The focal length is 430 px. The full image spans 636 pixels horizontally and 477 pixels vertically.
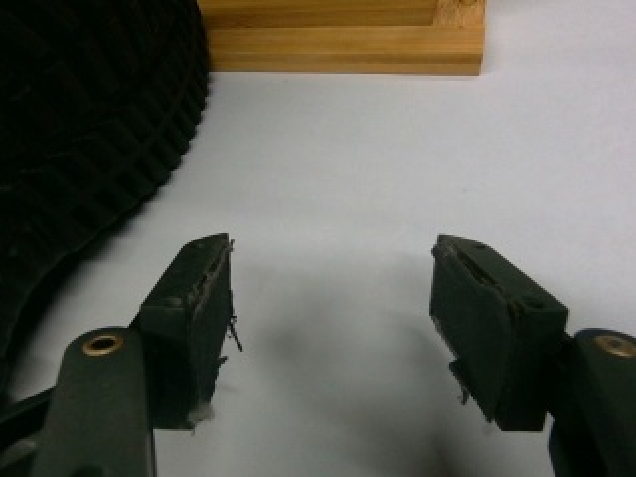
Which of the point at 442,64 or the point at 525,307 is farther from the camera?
the point at 442,64

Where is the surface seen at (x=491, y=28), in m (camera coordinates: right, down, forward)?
(0.076, -0.092, 0.192)

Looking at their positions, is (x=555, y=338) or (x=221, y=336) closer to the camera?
(x=555, y=338)

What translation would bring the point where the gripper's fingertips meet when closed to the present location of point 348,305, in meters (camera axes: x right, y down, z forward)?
(0.006, 0.011, 0.012)

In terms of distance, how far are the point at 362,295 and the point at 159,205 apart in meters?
0.083

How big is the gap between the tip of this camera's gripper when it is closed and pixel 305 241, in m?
0.028

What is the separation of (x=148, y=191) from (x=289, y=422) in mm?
93

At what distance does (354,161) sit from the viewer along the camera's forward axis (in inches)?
6.17

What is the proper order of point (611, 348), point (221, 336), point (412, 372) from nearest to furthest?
point (611, 348)
point (221, 336)
point (412, 372)

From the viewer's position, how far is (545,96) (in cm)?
16.4

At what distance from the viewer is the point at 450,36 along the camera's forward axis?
0.174m

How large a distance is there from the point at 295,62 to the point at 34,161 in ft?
0.380

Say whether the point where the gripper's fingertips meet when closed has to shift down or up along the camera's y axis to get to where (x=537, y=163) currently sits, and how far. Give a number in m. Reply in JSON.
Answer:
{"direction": "up", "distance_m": 0.033}

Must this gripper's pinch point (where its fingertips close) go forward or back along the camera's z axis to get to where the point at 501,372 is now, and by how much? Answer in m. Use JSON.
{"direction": "back", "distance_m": 0.042}

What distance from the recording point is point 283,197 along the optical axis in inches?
5.94

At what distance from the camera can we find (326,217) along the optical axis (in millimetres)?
144

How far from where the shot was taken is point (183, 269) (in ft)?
0.268

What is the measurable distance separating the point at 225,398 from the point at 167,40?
0.131m

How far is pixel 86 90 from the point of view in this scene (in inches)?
4.91

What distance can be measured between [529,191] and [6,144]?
151 millimetres

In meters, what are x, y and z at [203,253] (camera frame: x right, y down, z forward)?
(-0.024, 0.003, 0.089)

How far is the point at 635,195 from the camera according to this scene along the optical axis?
0.134m

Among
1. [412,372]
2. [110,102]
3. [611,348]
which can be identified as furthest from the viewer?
[110,102]

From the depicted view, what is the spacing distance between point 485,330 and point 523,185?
82mm

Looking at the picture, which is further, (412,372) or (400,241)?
(400,241)

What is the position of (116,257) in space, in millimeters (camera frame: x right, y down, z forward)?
(-70, 7, 145)

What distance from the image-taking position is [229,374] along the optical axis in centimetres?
11.7
